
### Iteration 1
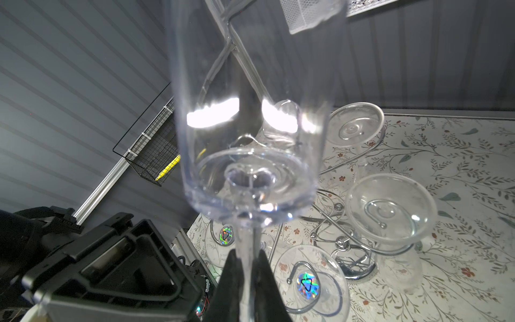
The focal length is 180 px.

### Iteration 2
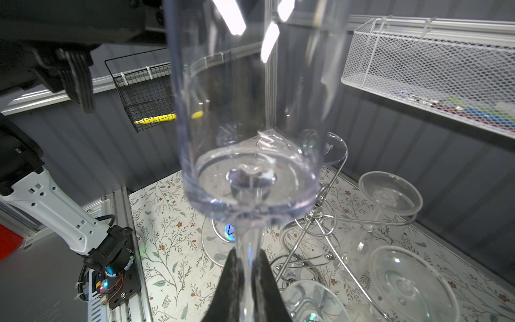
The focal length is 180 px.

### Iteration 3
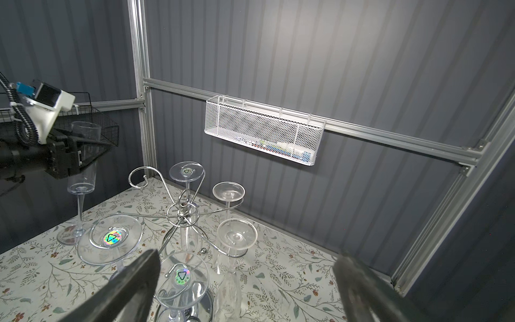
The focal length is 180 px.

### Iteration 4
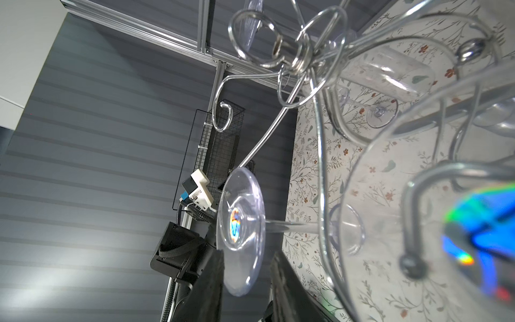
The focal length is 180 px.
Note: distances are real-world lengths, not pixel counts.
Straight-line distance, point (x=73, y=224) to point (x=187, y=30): 73.5cm.
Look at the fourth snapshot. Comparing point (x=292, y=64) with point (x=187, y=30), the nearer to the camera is point (x=292, y=64).
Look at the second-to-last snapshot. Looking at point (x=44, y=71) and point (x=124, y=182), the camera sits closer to point (x=44, y=71).
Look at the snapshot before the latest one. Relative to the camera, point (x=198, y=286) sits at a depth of 23.5cm.
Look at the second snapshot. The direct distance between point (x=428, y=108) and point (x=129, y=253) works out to 78.3cm.
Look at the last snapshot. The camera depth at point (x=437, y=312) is 25.8cm.
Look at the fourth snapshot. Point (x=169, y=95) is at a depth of 70.9cm.
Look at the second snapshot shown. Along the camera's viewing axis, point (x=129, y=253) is 51.8cm out.
